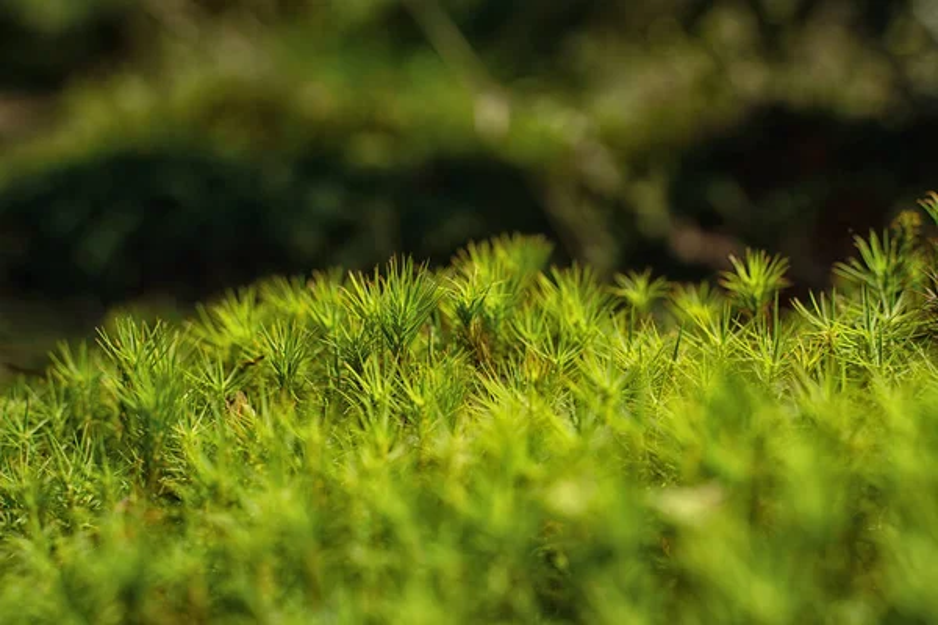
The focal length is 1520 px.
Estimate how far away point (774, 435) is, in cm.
24.8
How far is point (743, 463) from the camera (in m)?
0.240
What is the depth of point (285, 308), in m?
0.324
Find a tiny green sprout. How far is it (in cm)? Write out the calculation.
Location: (879, 266)
Endpoints: (837, 263), (910, 277)
Span in the image = sqrt((910 - 837)**2 + (277 - 263)**2) = 74 px
Physical span ~ 1.5 cm
Distance from the camera = focal length * physical span / span in the image = 1520 * 1.5 / 74 = 30.8 cm
